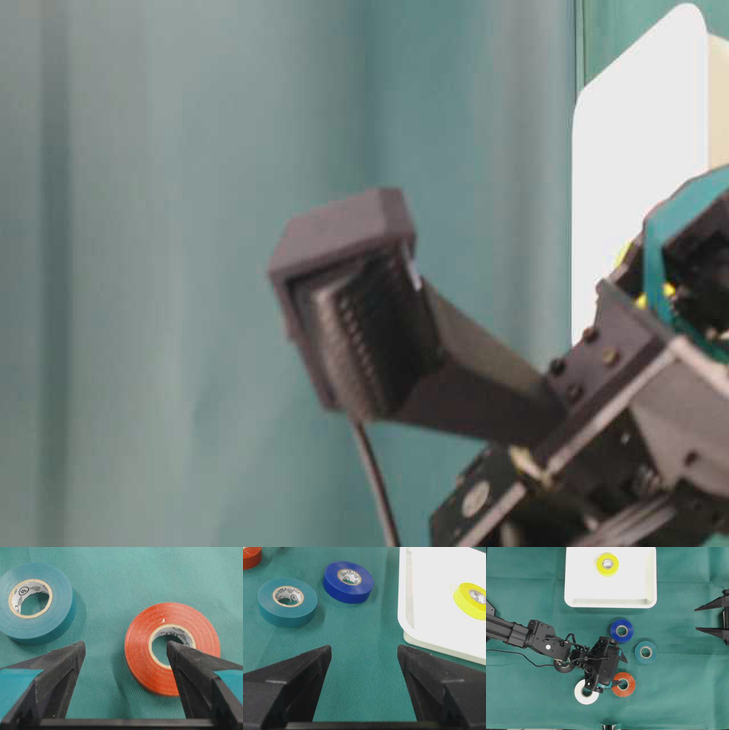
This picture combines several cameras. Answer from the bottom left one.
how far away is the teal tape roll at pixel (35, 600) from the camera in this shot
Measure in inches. ~8.7 in
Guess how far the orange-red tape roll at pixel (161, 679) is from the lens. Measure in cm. ~17.8 cm
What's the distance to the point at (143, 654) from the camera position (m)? ~0.185 m
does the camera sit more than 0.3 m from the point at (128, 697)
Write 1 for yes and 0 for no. 0
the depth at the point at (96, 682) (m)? ~0.197 m
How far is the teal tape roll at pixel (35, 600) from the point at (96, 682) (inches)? ~3.7 in
